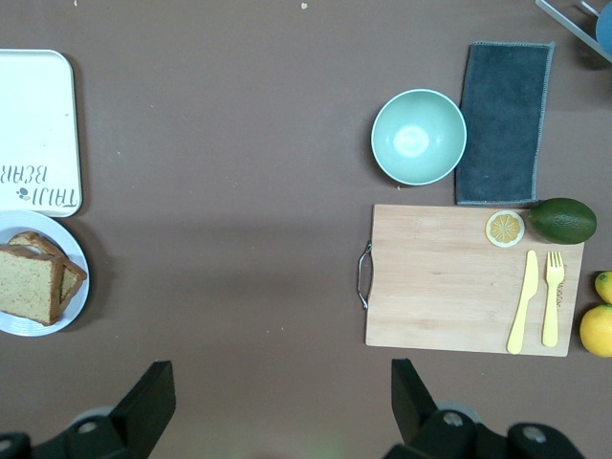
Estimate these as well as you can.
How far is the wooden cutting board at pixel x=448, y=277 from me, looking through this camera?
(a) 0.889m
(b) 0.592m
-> (b) 0.592m
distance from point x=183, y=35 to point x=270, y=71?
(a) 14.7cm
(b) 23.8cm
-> (a) 14.7cm
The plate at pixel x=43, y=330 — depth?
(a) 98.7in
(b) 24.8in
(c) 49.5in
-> (b) 24.8in
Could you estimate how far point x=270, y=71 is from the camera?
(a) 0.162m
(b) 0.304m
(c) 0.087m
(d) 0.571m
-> (d) 0.571m
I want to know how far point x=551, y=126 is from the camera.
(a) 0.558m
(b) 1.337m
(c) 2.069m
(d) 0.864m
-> (a) 0.558m
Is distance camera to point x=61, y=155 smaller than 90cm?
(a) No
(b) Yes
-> (b) Yes
